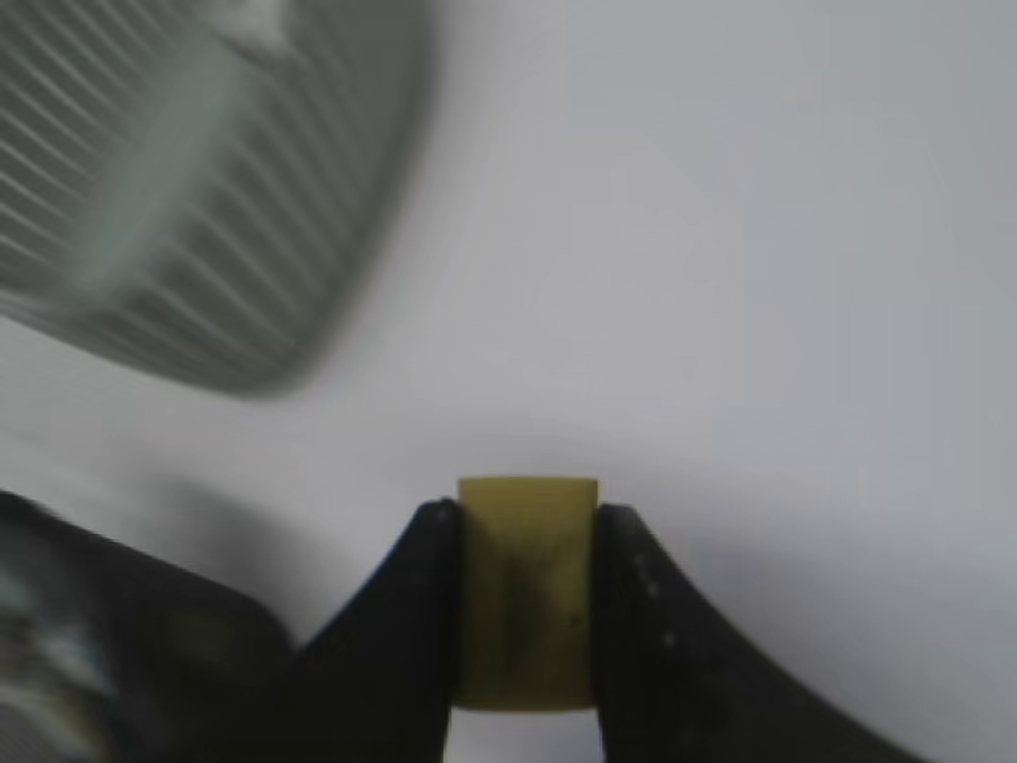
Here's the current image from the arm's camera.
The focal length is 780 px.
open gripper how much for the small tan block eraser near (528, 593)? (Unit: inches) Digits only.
0.7
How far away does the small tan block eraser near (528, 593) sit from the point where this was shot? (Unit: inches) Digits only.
4.3
